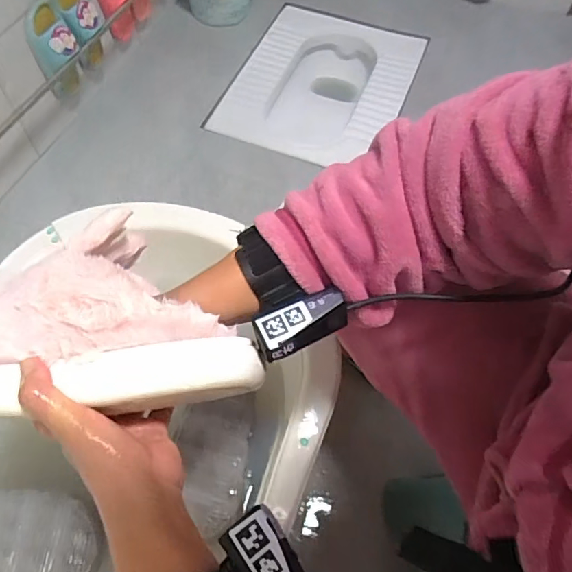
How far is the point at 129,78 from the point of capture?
1.101m

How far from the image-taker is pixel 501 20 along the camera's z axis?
140.8cm

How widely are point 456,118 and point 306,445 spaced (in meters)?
0.431

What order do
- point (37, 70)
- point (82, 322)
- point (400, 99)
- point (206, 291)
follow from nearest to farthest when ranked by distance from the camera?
1. point (82, 322)
2. point (206, 291)
3. point (37, 70)
4. point (400, 99)

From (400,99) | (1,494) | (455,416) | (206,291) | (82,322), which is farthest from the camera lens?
(400,99)

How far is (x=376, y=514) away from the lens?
761 millimetres

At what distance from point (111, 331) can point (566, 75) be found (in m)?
0.309

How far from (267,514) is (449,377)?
0.754 feet

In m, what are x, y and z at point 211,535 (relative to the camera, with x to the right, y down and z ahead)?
(-0.095, 0.312, 0.604)

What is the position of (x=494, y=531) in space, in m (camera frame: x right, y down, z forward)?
(0.129, 0.153, 0.313)

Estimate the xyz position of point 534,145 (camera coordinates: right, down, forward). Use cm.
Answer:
(13.3, -7.6, 26.3)

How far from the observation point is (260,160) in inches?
42.73

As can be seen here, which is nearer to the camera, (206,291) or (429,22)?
(206,291)

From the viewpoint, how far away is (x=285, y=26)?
1312mm

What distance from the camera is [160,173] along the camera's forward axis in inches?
40.16

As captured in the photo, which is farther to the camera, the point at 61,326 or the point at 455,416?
the point at 455,416

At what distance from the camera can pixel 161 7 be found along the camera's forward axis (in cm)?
124.4

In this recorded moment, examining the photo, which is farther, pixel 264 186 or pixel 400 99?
pixel 400 99

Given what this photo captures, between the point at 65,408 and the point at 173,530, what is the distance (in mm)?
102

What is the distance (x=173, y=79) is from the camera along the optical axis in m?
1.152

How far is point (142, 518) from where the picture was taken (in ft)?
0.932

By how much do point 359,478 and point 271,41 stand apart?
1.110 m

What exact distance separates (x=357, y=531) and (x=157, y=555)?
54.6cm
